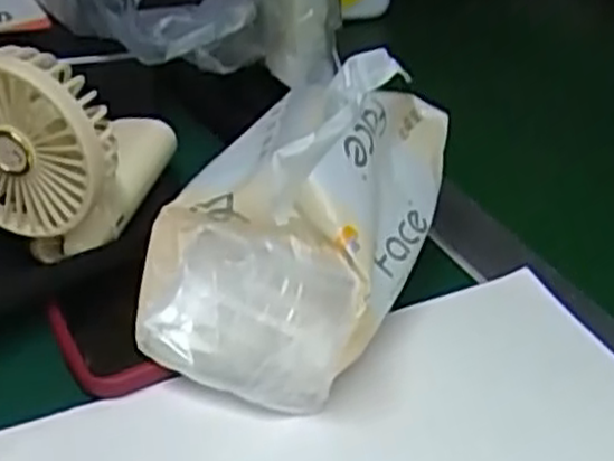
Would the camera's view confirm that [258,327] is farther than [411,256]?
No

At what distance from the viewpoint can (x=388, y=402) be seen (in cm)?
37.3

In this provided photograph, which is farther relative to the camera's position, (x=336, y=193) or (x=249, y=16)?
(x=249, y=16)

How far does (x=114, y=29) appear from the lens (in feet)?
1.835

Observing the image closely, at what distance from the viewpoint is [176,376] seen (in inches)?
15.11

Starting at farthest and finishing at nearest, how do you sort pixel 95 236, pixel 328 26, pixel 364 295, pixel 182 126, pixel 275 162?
pixel 328 26, pixel 182 126, pixel 95 236, pixel 275 162, pixel 364 295

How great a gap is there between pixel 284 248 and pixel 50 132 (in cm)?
11.9

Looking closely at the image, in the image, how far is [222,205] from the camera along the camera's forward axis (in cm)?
37.6

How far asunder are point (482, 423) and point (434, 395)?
0.023 m

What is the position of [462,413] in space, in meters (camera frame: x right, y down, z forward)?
(0.066, 0.078, 0.369)

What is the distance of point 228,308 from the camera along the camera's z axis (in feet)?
1.221

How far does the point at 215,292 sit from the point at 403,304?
10.2cm

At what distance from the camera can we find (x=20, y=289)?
403 mm

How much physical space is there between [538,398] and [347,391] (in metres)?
0.082

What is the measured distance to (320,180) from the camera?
36.4cm

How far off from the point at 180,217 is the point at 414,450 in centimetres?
14.0

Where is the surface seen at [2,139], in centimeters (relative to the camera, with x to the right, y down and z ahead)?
(-14.0, -4.2, 39.6)

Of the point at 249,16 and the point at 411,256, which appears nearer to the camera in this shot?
the point at 411,256

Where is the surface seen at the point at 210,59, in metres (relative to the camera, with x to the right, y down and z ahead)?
(-0.061, -0.109, 0.550)

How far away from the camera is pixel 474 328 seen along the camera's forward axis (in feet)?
1.315

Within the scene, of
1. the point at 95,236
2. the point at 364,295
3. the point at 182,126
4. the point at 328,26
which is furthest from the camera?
the point at 328,26

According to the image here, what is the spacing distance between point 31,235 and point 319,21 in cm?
27.4

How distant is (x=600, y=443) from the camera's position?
0.363 metres
